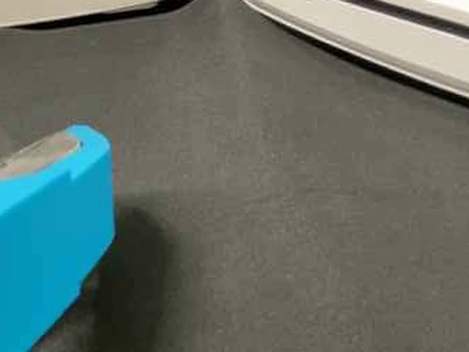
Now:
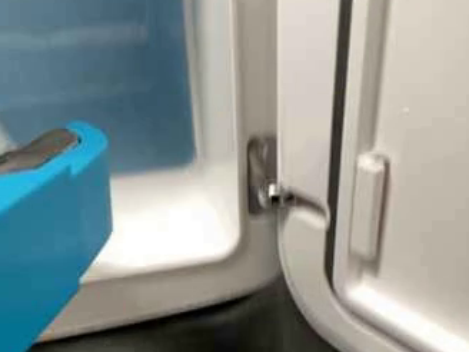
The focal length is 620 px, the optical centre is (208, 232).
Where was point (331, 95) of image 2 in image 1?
out of view
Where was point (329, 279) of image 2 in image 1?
out of view
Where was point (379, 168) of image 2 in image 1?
out of view
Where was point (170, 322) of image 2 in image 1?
[134, 12]
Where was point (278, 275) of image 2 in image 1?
out of view
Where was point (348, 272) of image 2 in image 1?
out of view
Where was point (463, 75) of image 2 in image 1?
out of view
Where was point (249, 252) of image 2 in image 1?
out of view
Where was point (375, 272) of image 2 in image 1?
out of view
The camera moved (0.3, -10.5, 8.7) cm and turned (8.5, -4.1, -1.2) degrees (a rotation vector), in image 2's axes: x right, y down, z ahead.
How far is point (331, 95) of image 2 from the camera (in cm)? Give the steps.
Match in image 1: out of view, so can't triangulate
Depth ≈ 19.1 cm
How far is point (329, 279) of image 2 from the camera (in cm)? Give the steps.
Match in image 1: out of view, so can't triangulate
Depth ≈ 22.5 cm
